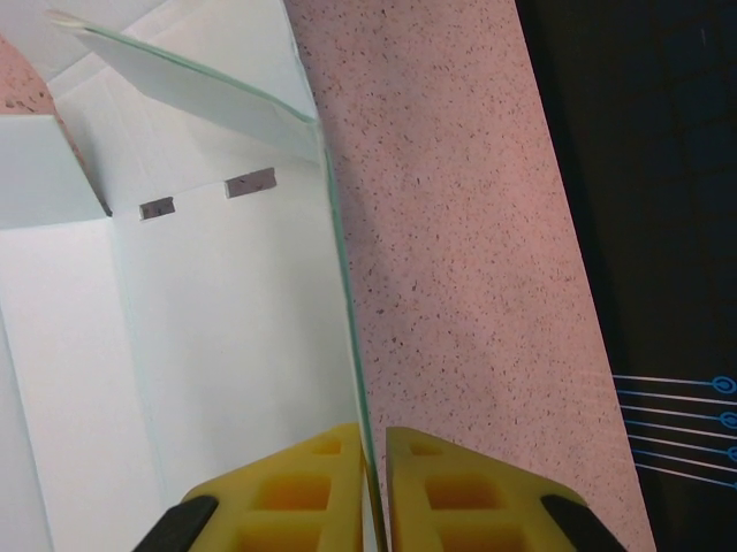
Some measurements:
If I'm looking through this camera, how far away is pixel (539, 197) (inches)? Format: JSON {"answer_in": 15.5}
I'd like the distance from the camera to pixel (655, 361). (in inches) Format: JSON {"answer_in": 17.6}
does the camera sit more than 5.7 in from pixel (477, 205)
Format: JSON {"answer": true}
Report the point-to-point distance between pixel (390, 25) and pixel (416, 351). (in inches) Format: JSON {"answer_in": 8.4}
Between pixel (390, 350) and pixel (477, 205), what's the distance (inches)? Format: JSON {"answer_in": 5.3}
Distance of pixel (539, 197) relative to pixel (428, 336) (inches)? Format: JSON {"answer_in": 7.2}
How far back from the lens is pixel (390, 25) (inches)? Format: JSON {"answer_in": 11.6}
the depth at pixel (390, 350) (inches)? Format: JSON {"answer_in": 10.8}
